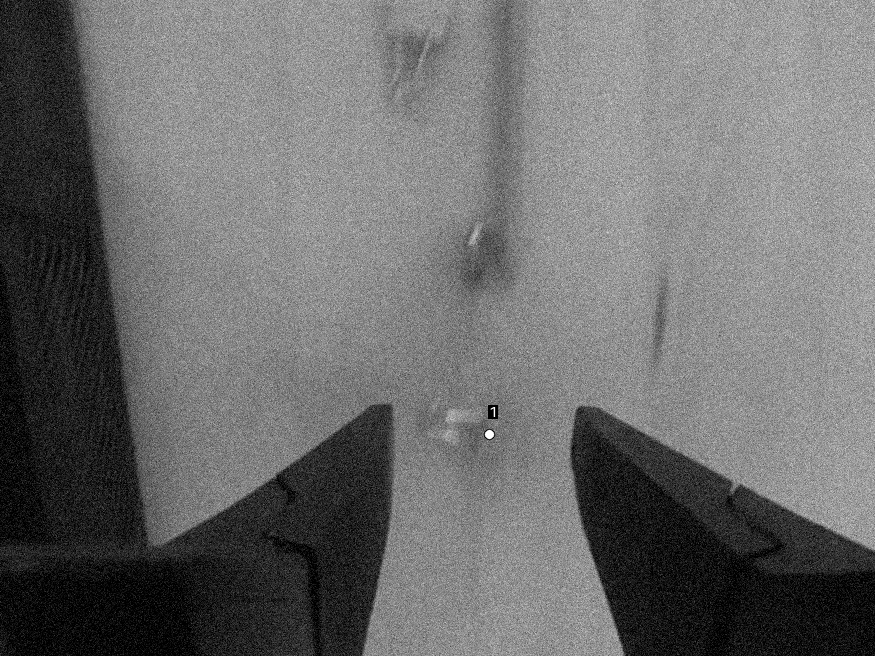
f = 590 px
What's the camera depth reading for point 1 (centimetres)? 16.0
